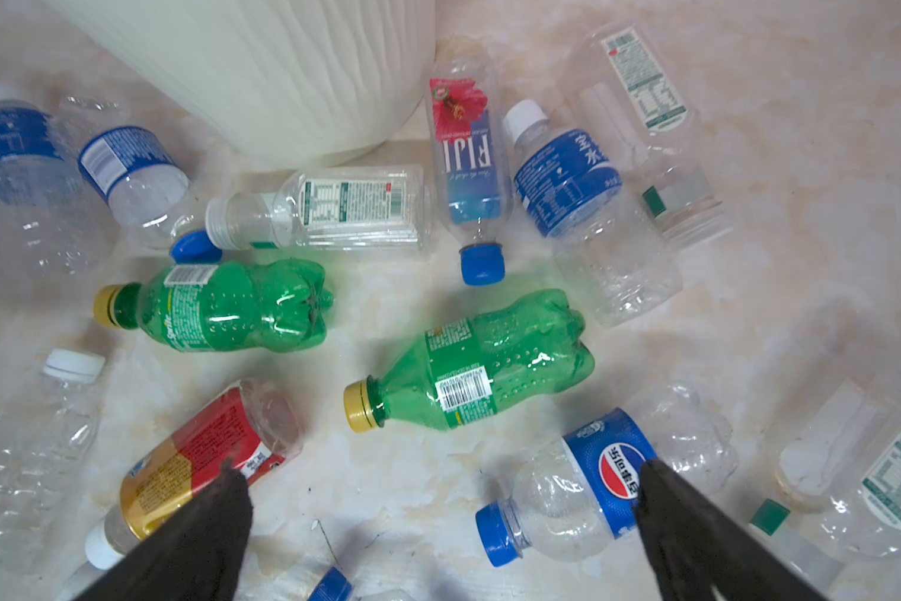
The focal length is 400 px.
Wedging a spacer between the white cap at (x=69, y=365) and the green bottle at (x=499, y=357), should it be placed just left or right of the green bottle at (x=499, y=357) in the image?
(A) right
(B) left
B
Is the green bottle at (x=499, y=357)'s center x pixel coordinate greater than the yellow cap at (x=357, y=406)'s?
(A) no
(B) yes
B
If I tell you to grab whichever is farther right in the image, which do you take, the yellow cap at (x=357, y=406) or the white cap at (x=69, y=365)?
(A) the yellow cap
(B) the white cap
A
